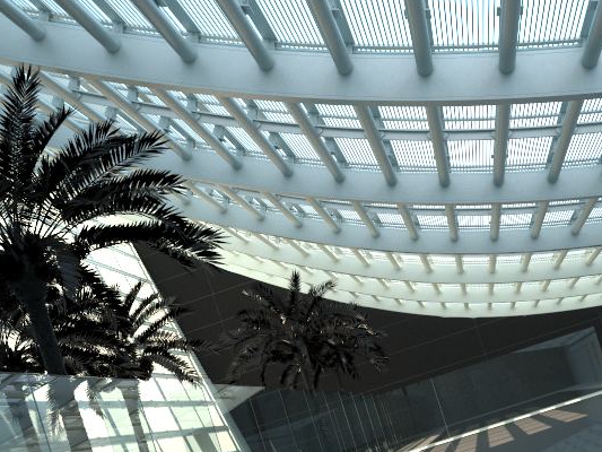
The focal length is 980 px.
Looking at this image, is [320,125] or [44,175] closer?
[44,175]

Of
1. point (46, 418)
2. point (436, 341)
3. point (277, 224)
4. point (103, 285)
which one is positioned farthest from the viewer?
point (436, 341)

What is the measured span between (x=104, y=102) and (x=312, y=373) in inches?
1040

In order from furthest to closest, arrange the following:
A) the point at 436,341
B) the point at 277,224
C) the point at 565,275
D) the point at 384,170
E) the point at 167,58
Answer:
the point at 436,341 > the point at 565,275 > the point at 277,224 > the point at 384,170 > the point at 167,58

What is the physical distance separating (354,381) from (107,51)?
3114 centimetres

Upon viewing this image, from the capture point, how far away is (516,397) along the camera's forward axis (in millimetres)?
39737

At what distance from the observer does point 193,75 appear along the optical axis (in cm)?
1260

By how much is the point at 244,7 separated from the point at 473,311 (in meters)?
31.9

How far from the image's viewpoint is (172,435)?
41.7ft

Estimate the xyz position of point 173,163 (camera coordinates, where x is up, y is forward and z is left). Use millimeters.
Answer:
(1096, 18952, 2323)

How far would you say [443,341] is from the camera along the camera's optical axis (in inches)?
1652

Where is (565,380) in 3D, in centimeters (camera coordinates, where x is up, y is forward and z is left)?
(-622, 3950, -1086)

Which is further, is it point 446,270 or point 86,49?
point 446,270

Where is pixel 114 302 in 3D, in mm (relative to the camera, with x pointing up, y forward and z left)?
(-1152, 15001, 2764)

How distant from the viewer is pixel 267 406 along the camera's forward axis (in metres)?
18.7

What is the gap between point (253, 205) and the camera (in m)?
25.2

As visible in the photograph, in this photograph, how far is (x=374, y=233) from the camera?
23685mm

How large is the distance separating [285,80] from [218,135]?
5093 millimetres

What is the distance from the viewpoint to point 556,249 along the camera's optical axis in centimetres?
2337

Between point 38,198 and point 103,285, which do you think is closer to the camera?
point 38,198

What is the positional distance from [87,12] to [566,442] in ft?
34.6

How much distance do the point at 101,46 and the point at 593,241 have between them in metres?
14.2

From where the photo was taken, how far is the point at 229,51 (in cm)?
1257
